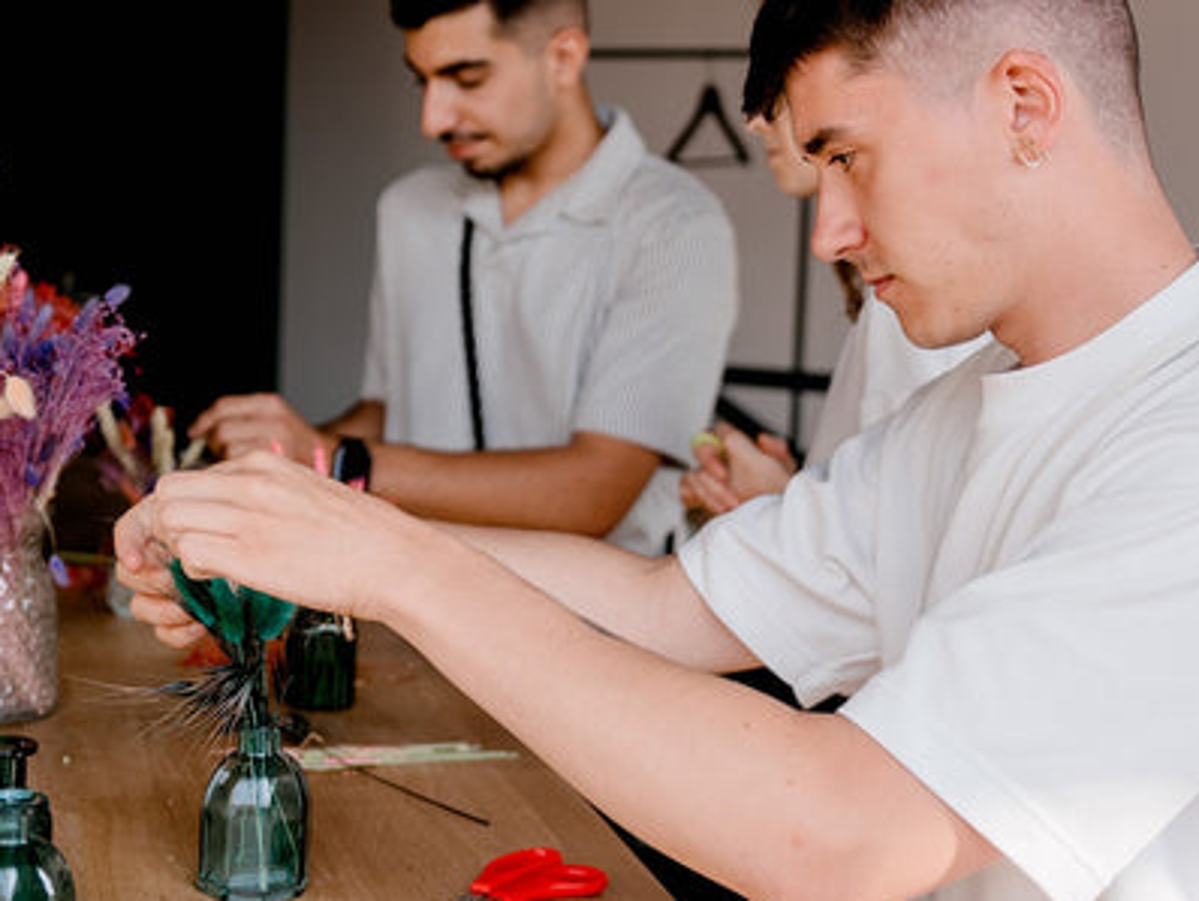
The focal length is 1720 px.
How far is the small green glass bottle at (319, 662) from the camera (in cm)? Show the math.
Edges: (312, 610), (312, 716)
Physical span ≈ 11.5 cm
Span in the image = 716 - 610 = 106 px
Depth = focal length · physical span / span in the image = 1720 · 11.5 / 106 = 186.6 cm
